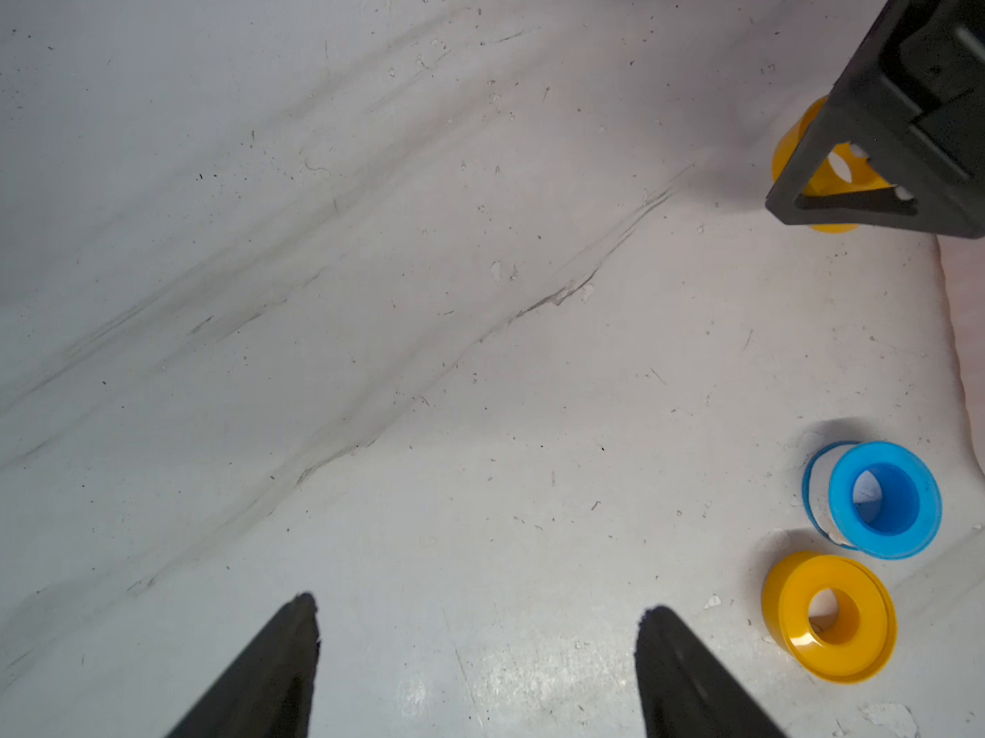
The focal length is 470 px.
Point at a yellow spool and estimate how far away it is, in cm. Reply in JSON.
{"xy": [843, 653], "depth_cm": 22.7}
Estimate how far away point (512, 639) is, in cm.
25.0
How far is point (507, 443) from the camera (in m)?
0.27
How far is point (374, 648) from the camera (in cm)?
25.2
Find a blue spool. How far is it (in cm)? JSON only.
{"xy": [889, 528], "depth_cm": 23.7}
